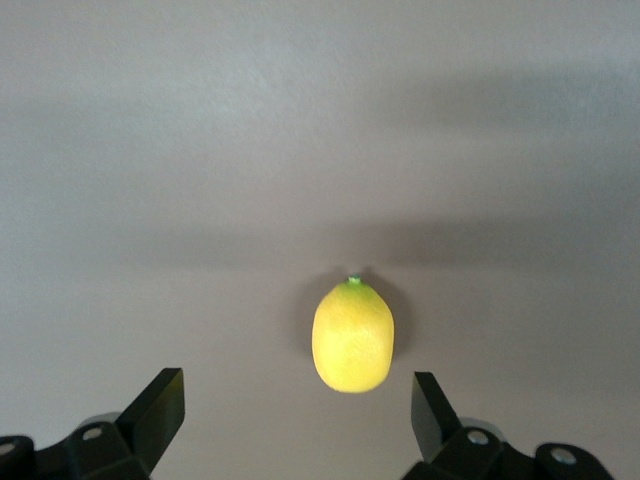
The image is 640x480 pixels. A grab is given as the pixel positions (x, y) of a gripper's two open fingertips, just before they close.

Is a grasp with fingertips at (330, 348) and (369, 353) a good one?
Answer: No

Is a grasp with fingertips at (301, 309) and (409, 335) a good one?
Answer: Yes

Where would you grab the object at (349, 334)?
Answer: [[300, 323], [407, 337]]

